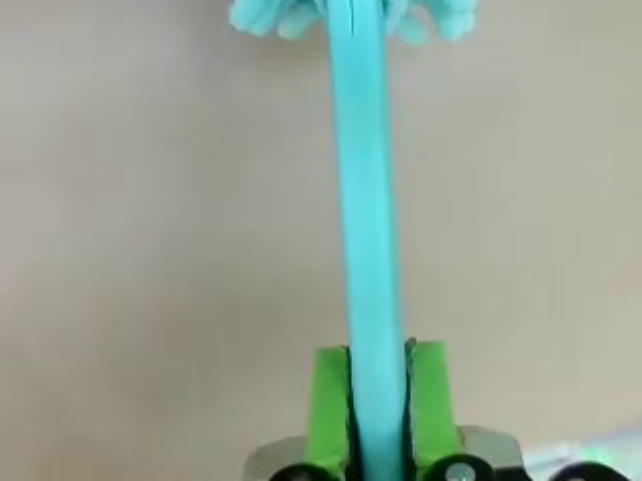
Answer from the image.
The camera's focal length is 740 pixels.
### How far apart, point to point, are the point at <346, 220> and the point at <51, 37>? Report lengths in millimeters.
Estimated: 206 millimeters.

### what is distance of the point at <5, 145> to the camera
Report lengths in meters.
Approximately 0.282 meters.

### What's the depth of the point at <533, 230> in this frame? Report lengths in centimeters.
Its depth is about 32.7 centimeters.

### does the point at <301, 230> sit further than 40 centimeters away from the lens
No

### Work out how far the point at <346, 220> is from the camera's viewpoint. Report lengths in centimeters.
The point at <346, 220> sits about 12.3 centimeters away.

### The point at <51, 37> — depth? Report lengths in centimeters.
27.6 centimeters, roughly.

